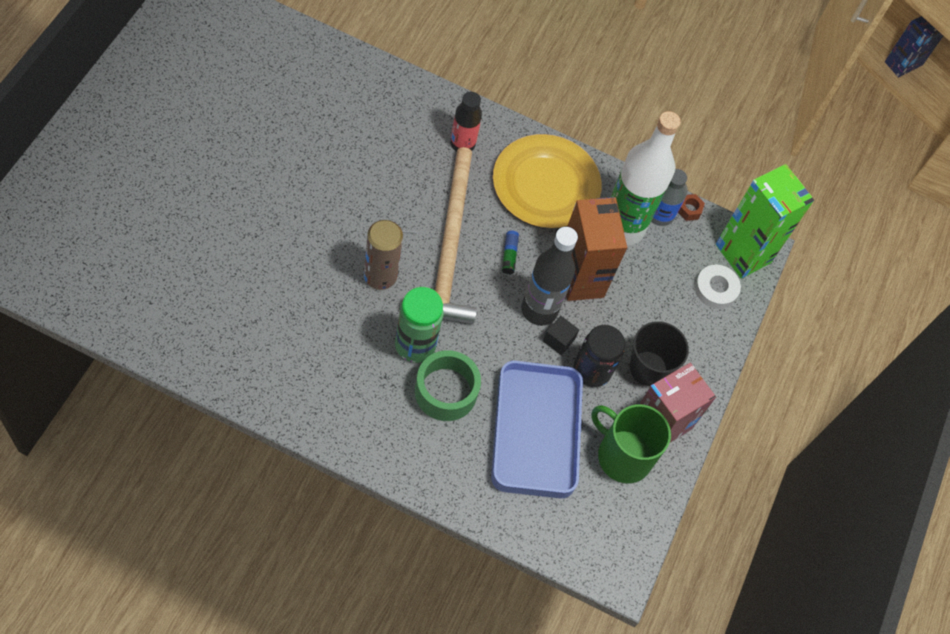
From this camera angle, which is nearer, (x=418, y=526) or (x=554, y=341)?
(x=554, y=341)

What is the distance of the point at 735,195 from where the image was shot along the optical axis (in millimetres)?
3121

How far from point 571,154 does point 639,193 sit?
23.0cm

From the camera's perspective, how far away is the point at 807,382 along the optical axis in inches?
114.78

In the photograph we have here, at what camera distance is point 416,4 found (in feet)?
10.704

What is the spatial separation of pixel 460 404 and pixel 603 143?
142.3 cm

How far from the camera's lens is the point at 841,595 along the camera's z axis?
1.931 metres

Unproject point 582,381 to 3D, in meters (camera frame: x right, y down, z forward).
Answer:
(0.166, 0.099, 1.956)

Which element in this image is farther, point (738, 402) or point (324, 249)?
point (738, 402)

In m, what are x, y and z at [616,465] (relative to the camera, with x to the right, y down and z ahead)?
(0.206, 0.216, 1.860)

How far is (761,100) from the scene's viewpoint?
3.260 m

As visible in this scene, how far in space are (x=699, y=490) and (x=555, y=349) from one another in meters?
0.923

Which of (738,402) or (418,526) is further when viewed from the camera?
(738,402)

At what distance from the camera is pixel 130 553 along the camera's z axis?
8.392 ft

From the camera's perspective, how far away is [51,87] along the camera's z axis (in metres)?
2.018

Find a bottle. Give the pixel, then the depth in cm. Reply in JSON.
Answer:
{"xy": [646, 179], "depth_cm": 191.8}

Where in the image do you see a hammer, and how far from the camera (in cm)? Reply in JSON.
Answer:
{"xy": [453, 241], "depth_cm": 202.4}

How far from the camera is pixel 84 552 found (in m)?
2.547

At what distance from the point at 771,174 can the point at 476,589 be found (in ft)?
3.672
